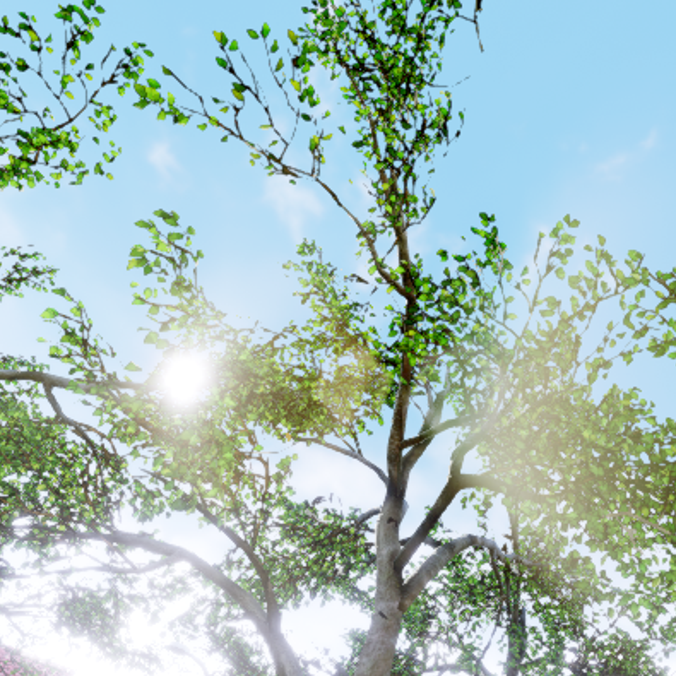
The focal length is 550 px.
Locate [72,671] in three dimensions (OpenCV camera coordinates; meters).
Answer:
(-15.81, 20.17, 33.11)

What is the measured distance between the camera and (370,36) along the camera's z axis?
31.7ft

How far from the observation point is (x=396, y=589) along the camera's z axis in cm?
680

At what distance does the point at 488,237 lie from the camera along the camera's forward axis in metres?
6.79

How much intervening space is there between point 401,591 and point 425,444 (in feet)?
9.25

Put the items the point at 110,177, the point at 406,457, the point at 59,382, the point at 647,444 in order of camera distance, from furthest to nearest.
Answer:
the point at 59,382
the point at 406,457
the point at 110,177
the point at 647,444

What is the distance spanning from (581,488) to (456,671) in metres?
6.04

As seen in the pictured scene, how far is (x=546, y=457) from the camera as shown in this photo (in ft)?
21.0

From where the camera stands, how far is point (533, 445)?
22.3 ft

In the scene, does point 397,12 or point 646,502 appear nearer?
point 646,502

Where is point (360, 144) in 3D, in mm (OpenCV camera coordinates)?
(301, -2270, 6789)

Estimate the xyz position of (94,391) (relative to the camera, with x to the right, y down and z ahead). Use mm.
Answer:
(-2985, 703, 7171)

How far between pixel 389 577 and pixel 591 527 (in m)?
2.93

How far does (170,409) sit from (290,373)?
543 centimetres

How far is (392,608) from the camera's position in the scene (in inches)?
255

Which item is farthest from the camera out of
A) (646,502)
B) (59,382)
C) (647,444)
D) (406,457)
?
(59,382)

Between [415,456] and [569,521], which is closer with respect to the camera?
[569,521]

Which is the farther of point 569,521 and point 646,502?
point 646,502

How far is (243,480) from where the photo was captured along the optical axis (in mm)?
10789

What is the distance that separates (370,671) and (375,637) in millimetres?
402

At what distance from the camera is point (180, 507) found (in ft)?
18.2

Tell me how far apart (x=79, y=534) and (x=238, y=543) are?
3.89 meters

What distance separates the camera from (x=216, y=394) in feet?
16.9
